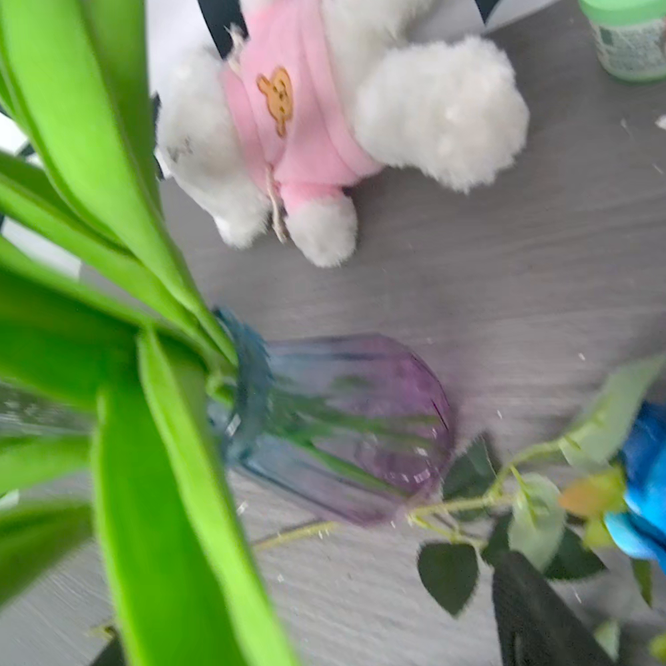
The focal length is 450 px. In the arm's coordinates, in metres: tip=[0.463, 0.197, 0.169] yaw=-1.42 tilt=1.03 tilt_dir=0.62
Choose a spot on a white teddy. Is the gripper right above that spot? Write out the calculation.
White teddy: at (325, 102)
Going straight down, the gripper lands at: (558, 549)
Gap right in the image ≈ -0.088 m
Gap up in the image ≈ 0.238 m
Image right, in the arm's axes = (cos(yaw), sin(yaw)) = (cos(-1.42), sin(-1.42)) = (0.150, -0.989)
Image up, in the arm's axes = (-sin(yaw), cos(yaw)) = (0.989, 0.150)
Move = gap right × image right + gap up × image up = -0.088 × (0.150, -0.989) + 0.238 × (0.989, 0.150) = (0.222, 0.123) m
New position = tip + move = (0.463, 0.197) + (0.222, 0.123) = (0.685, 0.320) m
Distance to move = √(0.222² + 0.123²) = 0.254 m
Lined up (within 0.02 m)? 0.254 ≥ 0.02, so no
